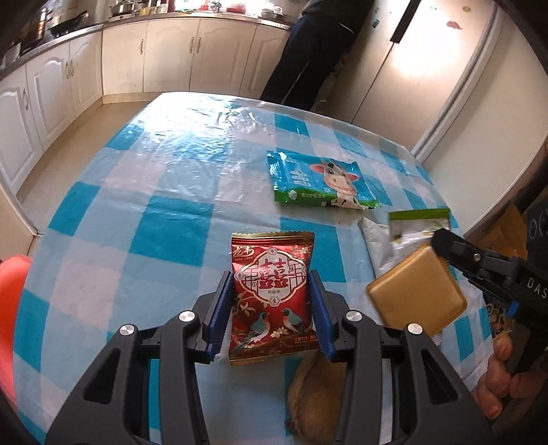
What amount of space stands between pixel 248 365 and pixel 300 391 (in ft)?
0.12

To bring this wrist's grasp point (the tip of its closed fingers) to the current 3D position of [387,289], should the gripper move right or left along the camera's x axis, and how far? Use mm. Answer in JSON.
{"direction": "right", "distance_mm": 78}

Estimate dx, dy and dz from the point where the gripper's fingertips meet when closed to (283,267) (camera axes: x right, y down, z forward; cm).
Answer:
(0.7, -1.0, -1.3)

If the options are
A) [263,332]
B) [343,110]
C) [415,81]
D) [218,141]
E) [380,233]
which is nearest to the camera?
[263,332]

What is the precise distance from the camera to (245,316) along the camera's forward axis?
0.10m

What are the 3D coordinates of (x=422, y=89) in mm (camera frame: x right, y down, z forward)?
(521, -463, 469)

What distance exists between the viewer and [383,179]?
0.29 metres

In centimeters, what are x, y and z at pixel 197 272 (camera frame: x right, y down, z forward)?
(-4.9, 3.3, 13.1)

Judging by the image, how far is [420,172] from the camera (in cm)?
37.8

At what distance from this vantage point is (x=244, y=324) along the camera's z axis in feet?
0.34

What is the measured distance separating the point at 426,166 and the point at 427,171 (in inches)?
0.54

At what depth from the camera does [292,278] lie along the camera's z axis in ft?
0.37

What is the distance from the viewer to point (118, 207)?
139 millimetres

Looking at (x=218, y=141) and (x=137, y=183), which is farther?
(x=218, y=141)

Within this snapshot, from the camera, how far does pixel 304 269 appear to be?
0.12 m

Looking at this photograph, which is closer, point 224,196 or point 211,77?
point 224,196

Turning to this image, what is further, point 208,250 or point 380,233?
point 380,233

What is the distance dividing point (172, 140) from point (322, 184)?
0.17 meters

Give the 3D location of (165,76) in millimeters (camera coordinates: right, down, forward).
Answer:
(-825, -1141, 1179)

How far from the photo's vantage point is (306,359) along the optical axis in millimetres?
105

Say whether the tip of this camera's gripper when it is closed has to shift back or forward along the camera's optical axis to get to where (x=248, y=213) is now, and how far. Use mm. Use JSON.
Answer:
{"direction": "forward", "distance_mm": 44}

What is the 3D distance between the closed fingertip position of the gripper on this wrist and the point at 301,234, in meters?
0.03

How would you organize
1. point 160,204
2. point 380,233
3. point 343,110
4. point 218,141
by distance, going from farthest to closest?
point 343,110, point 218,141, point 380,233, point 160,204

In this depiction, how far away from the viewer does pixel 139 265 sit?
0.12 m

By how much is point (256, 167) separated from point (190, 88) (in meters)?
1.62

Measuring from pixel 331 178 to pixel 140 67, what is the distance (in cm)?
179.1

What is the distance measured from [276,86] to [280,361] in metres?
1.43
